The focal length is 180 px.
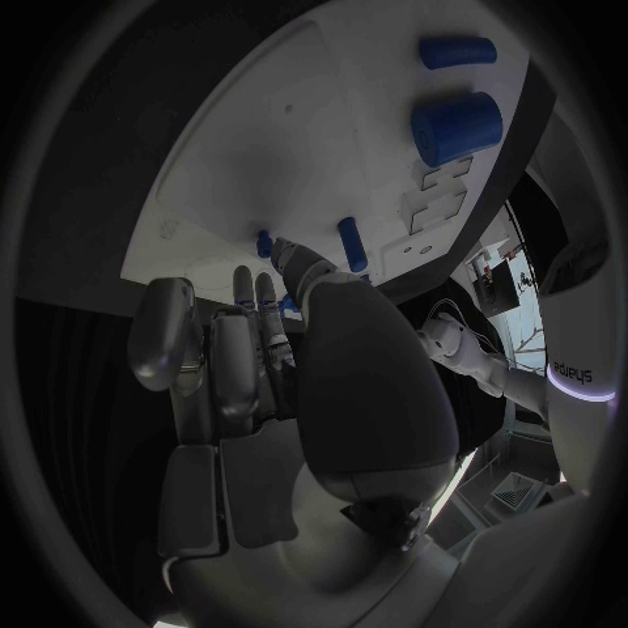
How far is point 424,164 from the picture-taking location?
106 millimetres

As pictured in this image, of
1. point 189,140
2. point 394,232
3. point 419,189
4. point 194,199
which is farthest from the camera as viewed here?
point 394,232

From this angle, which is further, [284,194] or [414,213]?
[414,213]

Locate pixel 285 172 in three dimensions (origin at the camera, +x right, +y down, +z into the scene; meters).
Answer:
(-0.014, -0.064, 0.088)

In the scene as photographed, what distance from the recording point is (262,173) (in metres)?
0.08

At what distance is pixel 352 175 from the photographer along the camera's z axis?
10.3 centimetres

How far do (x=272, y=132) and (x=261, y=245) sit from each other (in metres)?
0.07

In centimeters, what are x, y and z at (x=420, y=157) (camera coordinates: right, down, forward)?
(9.0, -10.2, 10.6)

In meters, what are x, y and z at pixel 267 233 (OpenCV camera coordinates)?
(-0.031, -0.047, 0.124)

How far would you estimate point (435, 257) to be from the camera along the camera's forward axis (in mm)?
311

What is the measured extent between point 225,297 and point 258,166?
0.551 feet

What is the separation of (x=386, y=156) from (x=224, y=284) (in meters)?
0.19

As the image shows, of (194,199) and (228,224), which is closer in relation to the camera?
(194,199)

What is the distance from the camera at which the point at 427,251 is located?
0.871 feet

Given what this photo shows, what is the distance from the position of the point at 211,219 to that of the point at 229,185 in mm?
24

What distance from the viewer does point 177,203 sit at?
7.5cm

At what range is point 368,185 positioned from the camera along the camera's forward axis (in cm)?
12.6

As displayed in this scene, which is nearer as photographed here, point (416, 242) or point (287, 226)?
point (287, 226)

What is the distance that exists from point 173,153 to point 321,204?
9.9 centimetres

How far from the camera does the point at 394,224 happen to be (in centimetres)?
18.5

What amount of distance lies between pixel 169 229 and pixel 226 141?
0.08m

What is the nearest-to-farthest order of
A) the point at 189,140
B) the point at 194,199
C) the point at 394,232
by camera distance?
1. the point at 189,140
2. the point at 194,199
3. the point at 394,232

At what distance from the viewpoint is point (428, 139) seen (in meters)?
0.07
